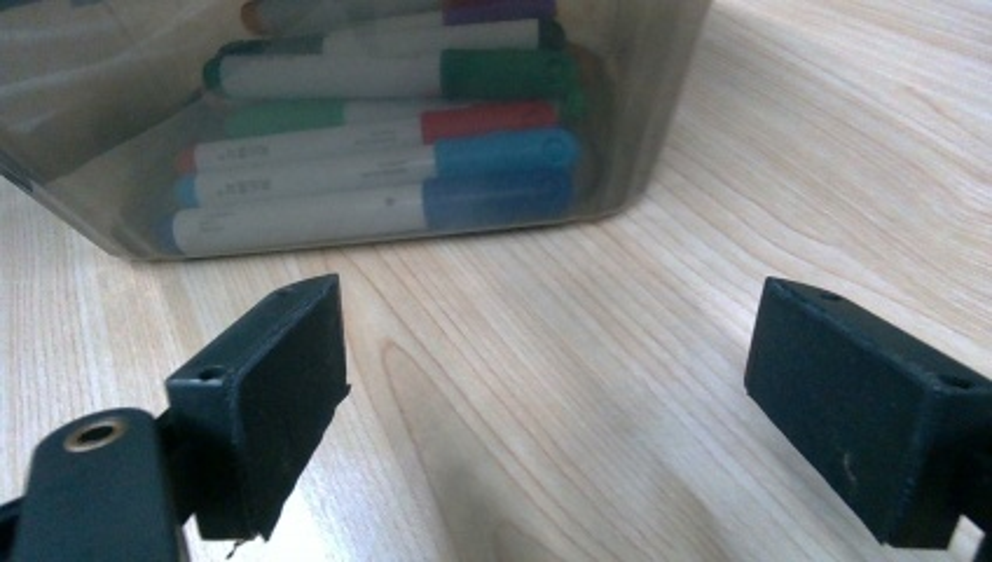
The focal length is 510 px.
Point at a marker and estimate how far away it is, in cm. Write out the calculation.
Position in the image: (534, 148)
Edge pixels: (175, 190), (575, 145)
Size in pixels = √((575 − 175)² + (190 − 145)²) = 403 px
Physical size ≈ 13.3 cm
Distance = focal length × physical size ÷ size in pixels = 510 × 13.3 ÷ 403 = 16.8 cm
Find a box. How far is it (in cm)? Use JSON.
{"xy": [328, 167], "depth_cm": 16.9}
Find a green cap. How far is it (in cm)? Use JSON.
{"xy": [270, 118], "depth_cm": 18.4}
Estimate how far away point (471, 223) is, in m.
0.17
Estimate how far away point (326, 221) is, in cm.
16.3
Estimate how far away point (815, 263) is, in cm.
15.4
